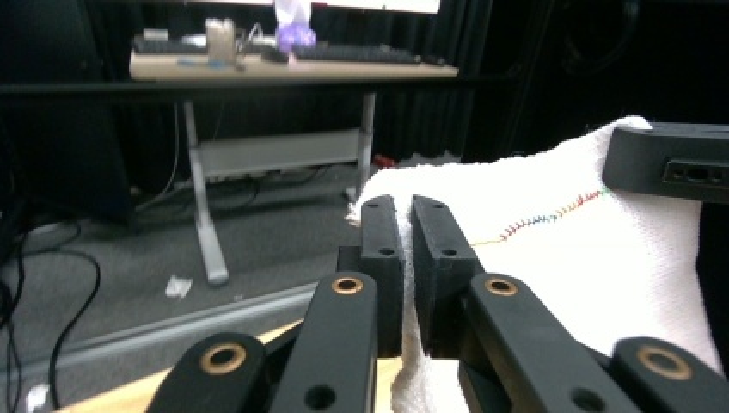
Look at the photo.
Can you tell how far the spot at pixel (477, 110) is from the camera, in m?
Answer: Somewhere near 1.36 m.
distance camera the spot at pixel (157, 145)
(in m)
Answer: About 1.69 m.
If I drew a straight line from the towel @ (587, 258) to the spot at pixel (353, 184), how long would it be, in m?
Answer: Roughly 1.98 m in a straight line.
Compute the depth of the spot at pixel (136, 288) in camera coordinates. (in m)
Answer: Roughly 1.29 m from the viewpoint.
Need to know if the towel @ (587, 258) is further from the camera than the desk @ (294, 71). Yes or no?
Answer: No
